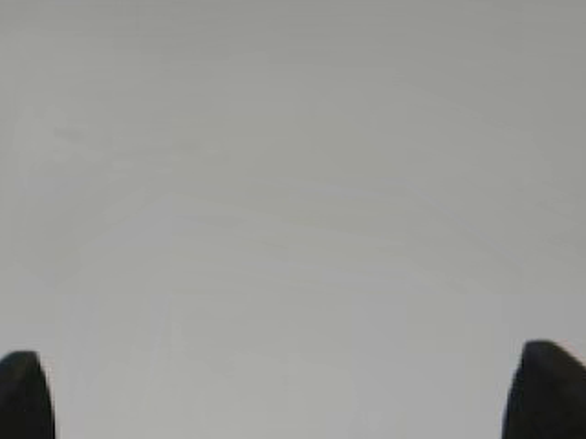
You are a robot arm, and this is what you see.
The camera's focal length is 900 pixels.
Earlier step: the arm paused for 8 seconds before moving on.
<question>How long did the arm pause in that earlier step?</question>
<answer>It paused for 8 seconds.</answer>
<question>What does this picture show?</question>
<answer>It shows a plain, pale grey surface with a dark shape poking in at each of the bottom corners.</answer>
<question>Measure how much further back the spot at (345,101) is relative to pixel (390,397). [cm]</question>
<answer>~10.7 cm</answer>
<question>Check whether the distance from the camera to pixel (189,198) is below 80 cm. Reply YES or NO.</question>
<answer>YES</answer>
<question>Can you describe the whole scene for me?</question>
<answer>Nearly all of the view is a blurry, pale grey surface with a few faint streaks or smudges. Dark fingertips, likely the gripper's, appear in the lower left and lower right corners. No separate objects stand out on the surface.</answer>
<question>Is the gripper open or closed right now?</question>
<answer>The gripper looks open, with its two fingers spread well apart.</answer>
